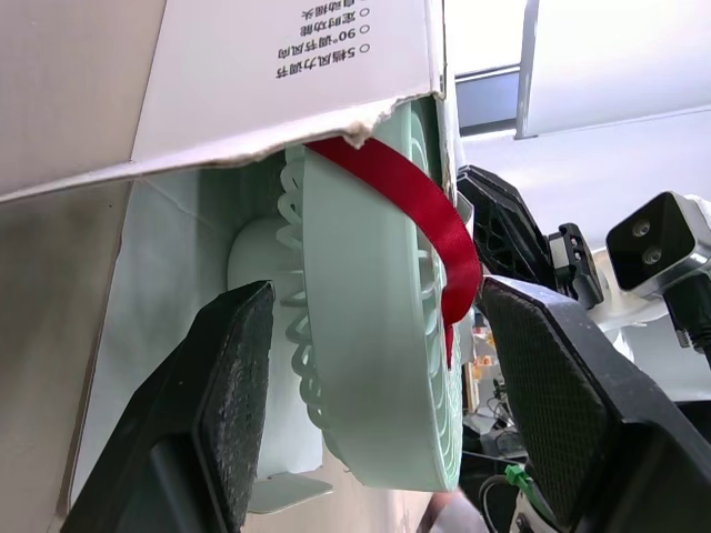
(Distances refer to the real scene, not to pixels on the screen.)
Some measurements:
What's the distance between the spot at (269,332) and the spot at (356,228)?
About 1.5 inches
i need the depth for the spot at (649,292)
About 8.2 inches
What distance is there between the spot at (203,369) and the spot at (649,292)?
About 8.6 inches
Depth order question: does the spot at (53,475) come after the spot at (388,475) going away from the camera?
Nope
camera distance: the spot at (203,369) less than the spot at (324,250)?
Yep
